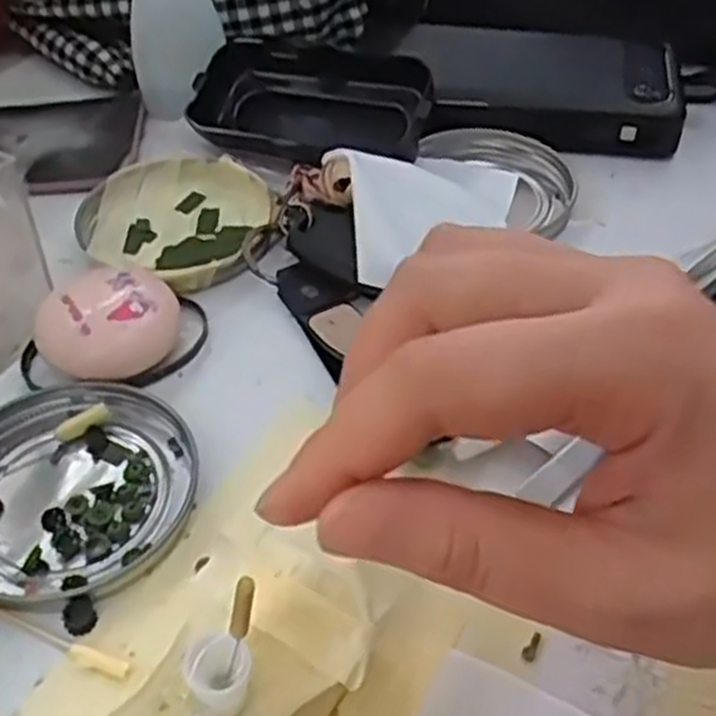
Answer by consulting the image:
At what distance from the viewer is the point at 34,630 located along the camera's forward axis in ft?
0.820

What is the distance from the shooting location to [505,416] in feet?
0.520

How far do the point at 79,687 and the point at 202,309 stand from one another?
0.147m

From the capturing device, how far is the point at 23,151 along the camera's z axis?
40.4 centimetres

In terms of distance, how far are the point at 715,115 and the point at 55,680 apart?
37.2cm

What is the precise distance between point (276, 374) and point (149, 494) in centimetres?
6.2

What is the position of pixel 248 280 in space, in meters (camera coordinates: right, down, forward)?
(-0.042, -0.030, 0.344)

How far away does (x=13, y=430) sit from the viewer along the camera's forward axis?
29.7cm

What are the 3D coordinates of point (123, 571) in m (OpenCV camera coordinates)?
(-0.068, 0.062, 0.261)

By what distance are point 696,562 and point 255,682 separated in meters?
0.105

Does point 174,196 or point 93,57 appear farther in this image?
point 93,57

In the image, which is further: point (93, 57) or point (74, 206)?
point (93, 57)

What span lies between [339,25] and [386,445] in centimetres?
33.6

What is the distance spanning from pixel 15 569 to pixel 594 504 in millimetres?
175

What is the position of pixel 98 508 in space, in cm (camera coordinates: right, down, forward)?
(-7.9, 4.6, 27.2)

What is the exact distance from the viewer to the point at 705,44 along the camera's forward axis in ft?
1.571

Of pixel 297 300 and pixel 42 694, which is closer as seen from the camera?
pixel 42 694

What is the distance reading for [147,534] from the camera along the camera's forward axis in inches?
10.64

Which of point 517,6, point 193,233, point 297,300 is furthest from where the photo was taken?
point 517,6

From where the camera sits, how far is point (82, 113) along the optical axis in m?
0.427

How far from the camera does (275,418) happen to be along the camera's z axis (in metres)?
0.301

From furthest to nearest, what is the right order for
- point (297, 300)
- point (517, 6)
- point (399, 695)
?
point (517, 6), point (297, 300), point (399, 695)

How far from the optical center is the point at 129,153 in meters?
0.396
